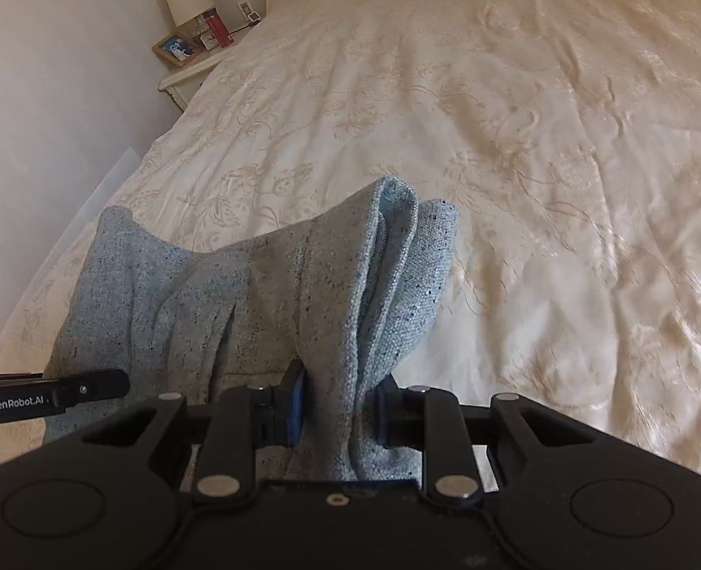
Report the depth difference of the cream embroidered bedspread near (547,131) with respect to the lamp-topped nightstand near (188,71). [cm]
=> -110.4 cm.
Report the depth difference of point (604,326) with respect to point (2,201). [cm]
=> -75.1 cm.
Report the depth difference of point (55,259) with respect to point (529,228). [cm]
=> 88.1 cm.
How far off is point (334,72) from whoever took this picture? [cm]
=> 69.1 cm.
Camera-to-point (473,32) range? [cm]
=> 60.9 cm.
